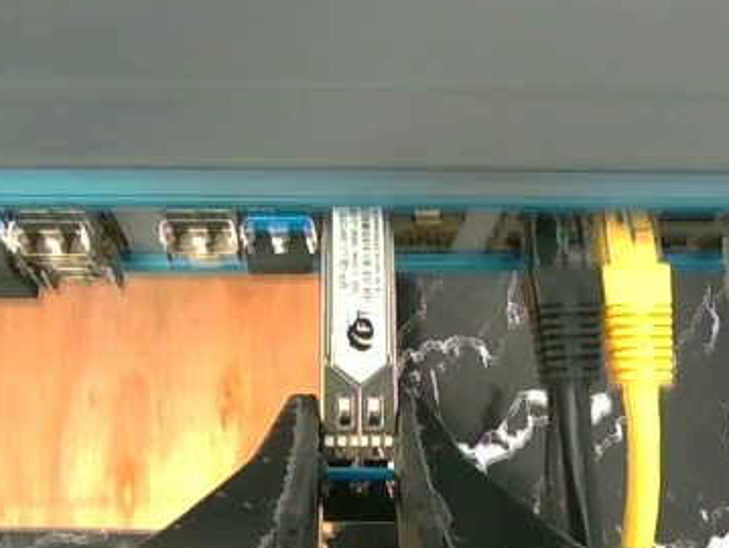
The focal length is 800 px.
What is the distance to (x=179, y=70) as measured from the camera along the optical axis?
0.474ft

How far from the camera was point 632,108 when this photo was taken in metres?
0.149

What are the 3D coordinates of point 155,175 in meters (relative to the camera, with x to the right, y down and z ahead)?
(-0.036, -0.017, 0.138)

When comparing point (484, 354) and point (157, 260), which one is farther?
point (484, 354)

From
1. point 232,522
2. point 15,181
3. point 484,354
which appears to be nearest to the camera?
point 232,522

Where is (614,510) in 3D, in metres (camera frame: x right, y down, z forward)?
(0.142, 0.134, 0.444)

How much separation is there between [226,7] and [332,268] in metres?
0.053

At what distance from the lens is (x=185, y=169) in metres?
0.138

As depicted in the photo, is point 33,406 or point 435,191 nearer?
point 435,191

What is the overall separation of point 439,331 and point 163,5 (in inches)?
13.49

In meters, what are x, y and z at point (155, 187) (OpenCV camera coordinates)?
(-0.036, -0.015, 0.137)

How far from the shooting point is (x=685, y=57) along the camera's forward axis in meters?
0.153

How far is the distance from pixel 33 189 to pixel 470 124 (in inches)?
3.02

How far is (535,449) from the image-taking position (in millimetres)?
452

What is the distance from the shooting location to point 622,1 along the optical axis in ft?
0.515

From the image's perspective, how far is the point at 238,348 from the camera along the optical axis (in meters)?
0.442

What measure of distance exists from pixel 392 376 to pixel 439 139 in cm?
4.3

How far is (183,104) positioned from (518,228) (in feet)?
0.229

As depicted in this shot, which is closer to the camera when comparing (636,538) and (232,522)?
(232,522)

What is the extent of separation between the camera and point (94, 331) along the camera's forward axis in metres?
0.437

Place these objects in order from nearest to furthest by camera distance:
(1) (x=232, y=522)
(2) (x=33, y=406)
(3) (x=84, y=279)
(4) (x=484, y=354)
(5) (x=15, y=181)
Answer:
(1) (x=232, y=522) < (5) (x=15, y=181) < (3) (x=84, y=279) < (2) (x=33, y=406) < (4) (x=484, y=354)

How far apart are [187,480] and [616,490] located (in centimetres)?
24.0

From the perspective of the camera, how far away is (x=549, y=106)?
0.147 meters
